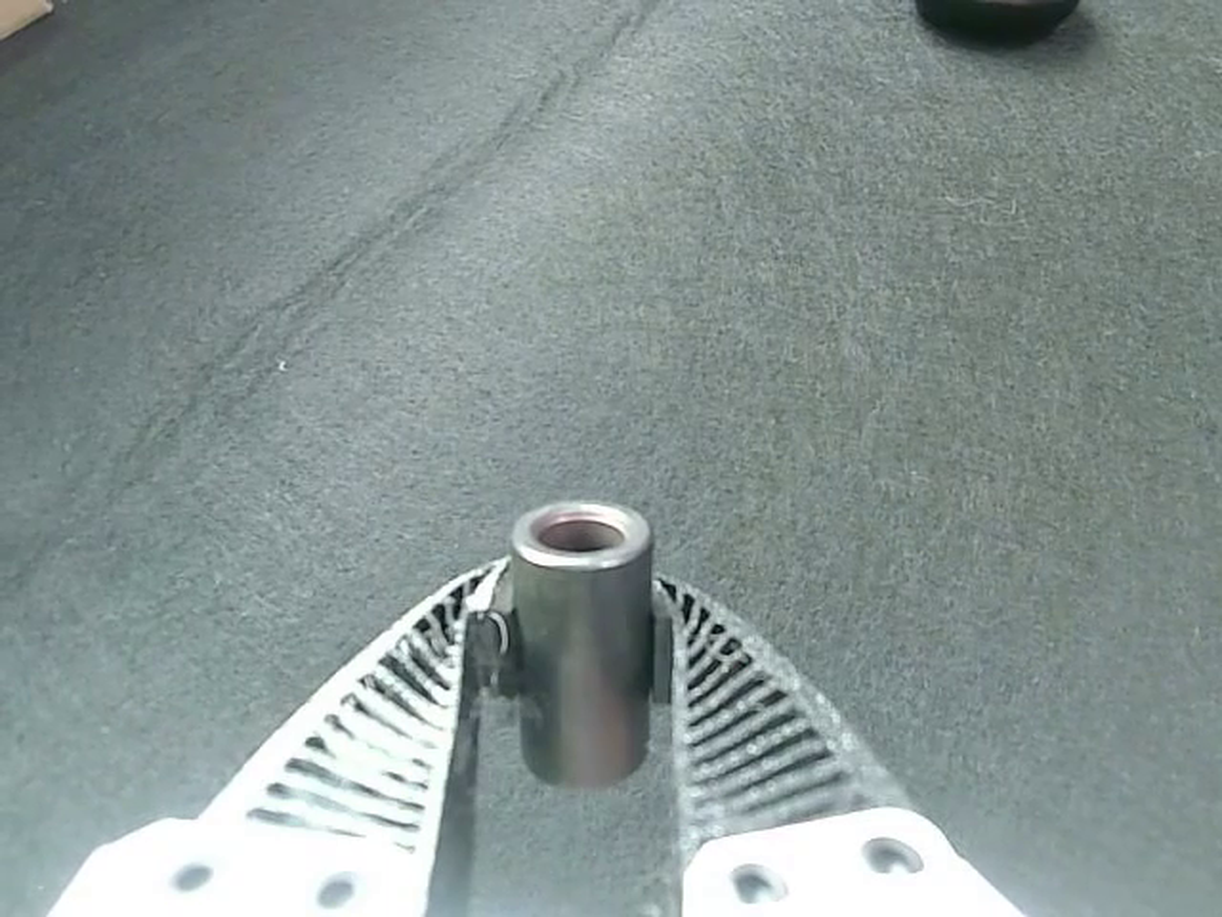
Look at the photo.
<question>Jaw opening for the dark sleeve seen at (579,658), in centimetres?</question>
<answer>2.1 centimetres.</answer>
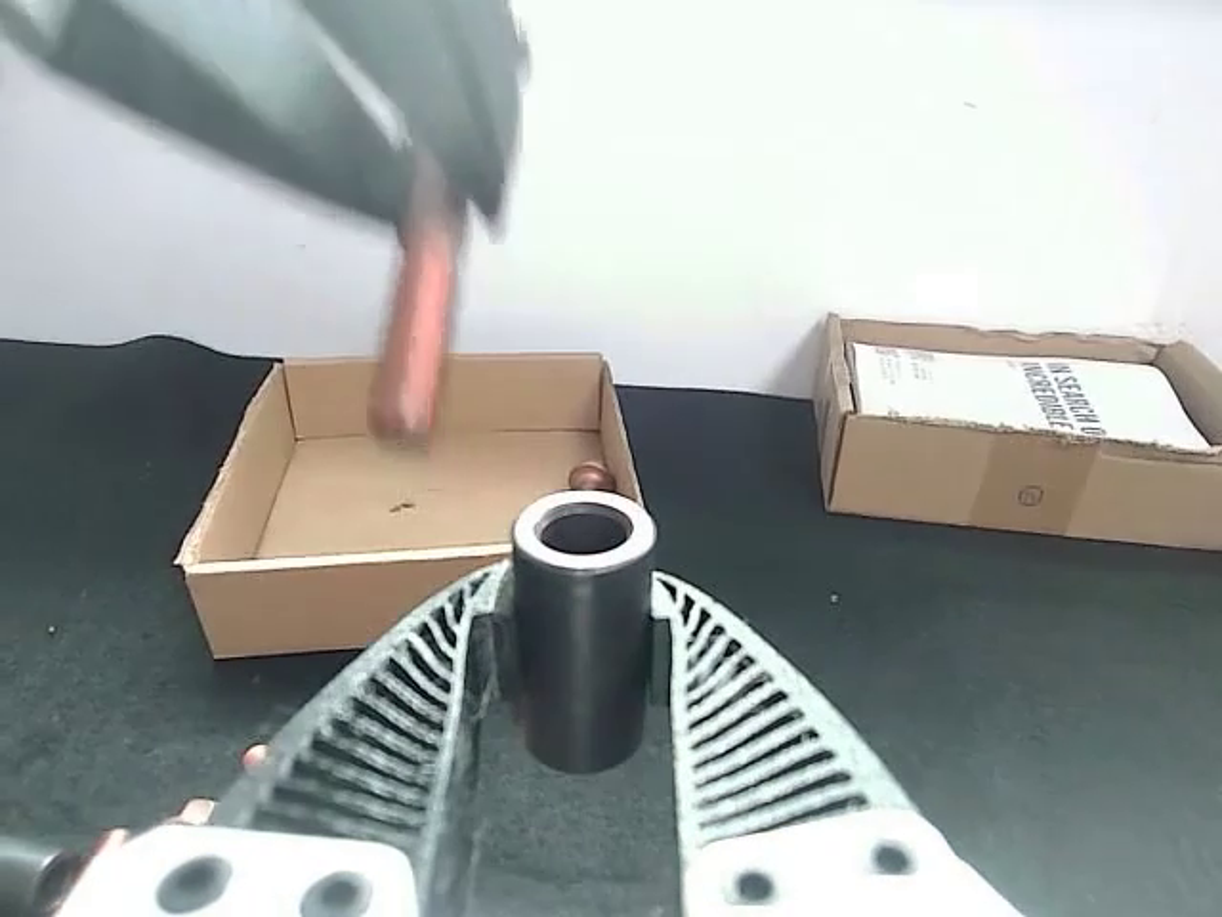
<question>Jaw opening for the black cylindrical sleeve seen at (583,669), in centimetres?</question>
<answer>2.1 centimetres.</answer>
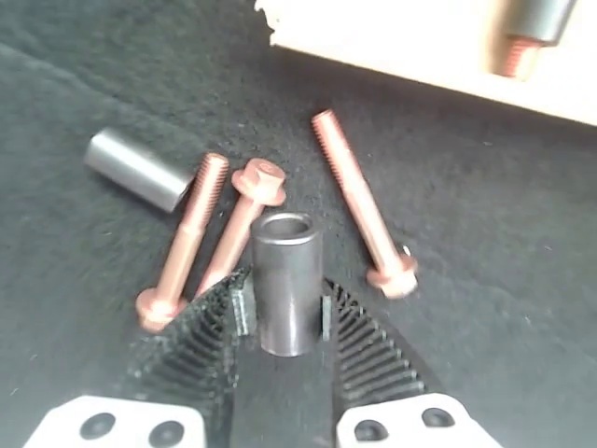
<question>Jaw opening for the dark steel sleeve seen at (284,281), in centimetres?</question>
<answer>2.0 centimetres.</answer>
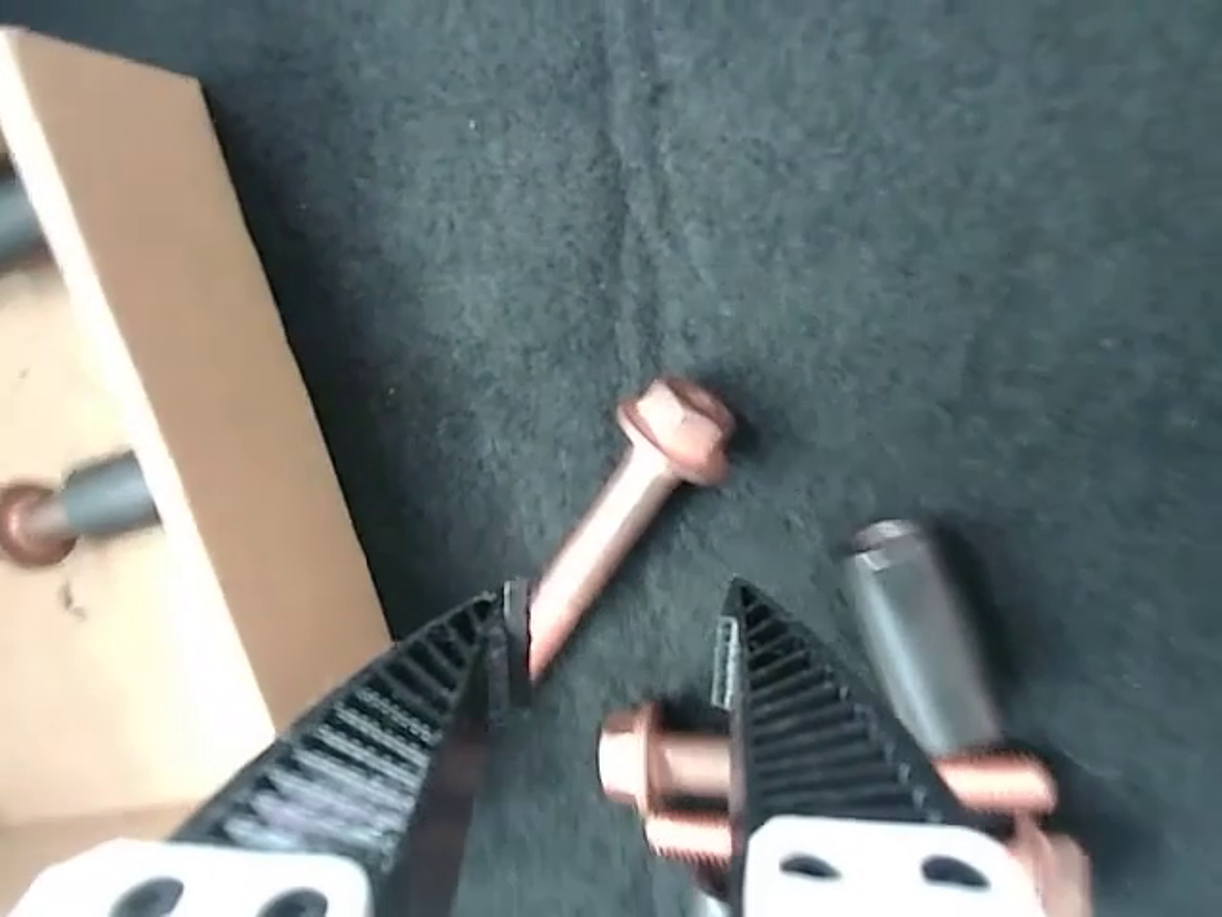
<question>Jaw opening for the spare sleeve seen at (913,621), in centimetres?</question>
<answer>1.8 centimetres.</answer>
